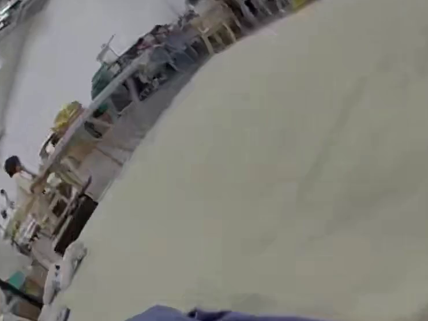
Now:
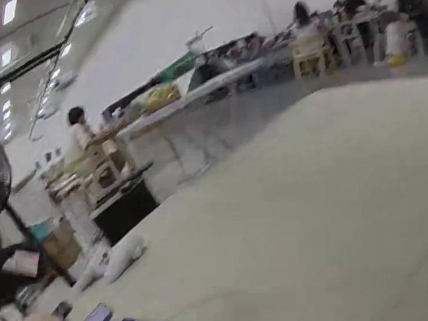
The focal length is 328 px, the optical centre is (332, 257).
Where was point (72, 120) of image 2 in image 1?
[11, 171]
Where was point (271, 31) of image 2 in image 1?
[174, 17]
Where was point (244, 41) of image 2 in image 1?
[150, 35]
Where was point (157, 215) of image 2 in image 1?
[94, 219]
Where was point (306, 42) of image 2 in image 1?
[207, 15]
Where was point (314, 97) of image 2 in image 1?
[209, 63]
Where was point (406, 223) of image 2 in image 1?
[264, 136]
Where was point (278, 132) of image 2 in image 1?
[178, 107]
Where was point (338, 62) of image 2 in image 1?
[246, 24]
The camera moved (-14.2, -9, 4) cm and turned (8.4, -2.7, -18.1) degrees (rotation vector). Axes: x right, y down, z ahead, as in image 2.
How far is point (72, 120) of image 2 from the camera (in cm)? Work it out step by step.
Match in image 1: (11, 171)
Lens distortion: too large to triangulate
Depth by eye ≈ 266.4 cm
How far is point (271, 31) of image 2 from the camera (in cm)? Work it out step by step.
Match in image 1: (174, 17)
Lens distortion: too large to triangulate
Depth by eye ≈ 713.9 cm
